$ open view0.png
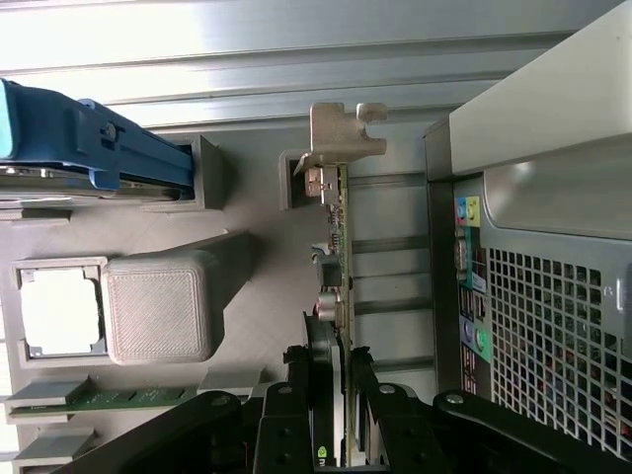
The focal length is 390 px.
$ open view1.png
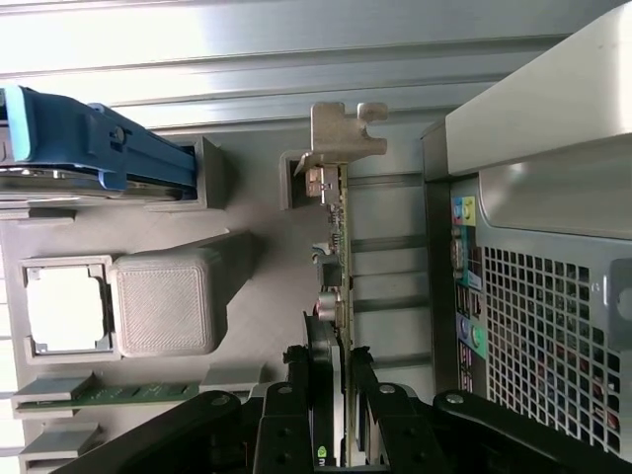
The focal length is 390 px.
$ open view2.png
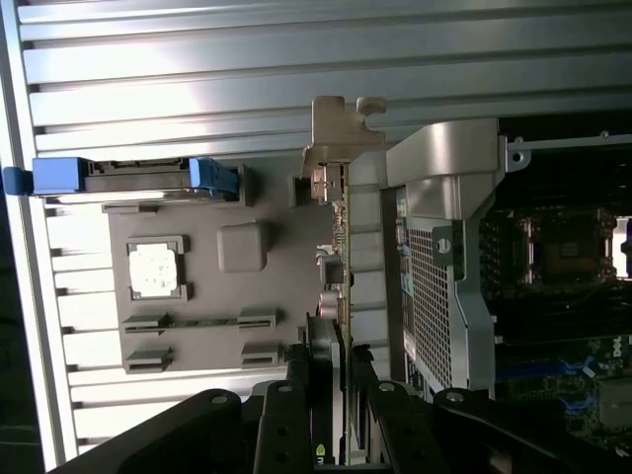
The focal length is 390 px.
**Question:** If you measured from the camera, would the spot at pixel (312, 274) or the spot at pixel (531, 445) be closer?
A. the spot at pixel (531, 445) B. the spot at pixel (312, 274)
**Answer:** A

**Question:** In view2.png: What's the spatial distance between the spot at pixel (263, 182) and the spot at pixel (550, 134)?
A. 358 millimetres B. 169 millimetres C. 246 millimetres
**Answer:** C

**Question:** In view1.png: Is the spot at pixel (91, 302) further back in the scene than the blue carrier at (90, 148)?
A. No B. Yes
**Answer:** B

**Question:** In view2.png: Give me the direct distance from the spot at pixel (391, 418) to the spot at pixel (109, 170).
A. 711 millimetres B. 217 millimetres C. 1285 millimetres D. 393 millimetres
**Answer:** B

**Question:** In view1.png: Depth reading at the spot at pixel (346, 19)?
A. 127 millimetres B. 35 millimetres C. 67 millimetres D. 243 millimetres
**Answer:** D

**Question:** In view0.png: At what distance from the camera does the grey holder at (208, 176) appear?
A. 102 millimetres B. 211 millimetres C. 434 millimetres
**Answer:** B

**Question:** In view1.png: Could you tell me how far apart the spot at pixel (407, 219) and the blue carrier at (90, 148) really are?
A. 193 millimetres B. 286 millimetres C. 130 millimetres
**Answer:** A

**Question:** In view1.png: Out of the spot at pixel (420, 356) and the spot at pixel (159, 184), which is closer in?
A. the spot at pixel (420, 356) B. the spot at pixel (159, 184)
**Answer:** B

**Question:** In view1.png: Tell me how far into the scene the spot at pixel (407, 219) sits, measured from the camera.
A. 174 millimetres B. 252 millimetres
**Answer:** B

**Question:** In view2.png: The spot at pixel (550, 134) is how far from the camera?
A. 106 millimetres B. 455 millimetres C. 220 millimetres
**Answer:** C

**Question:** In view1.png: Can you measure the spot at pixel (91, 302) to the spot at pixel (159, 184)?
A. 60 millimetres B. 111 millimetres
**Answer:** B

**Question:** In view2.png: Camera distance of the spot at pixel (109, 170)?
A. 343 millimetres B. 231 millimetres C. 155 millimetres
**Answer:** B

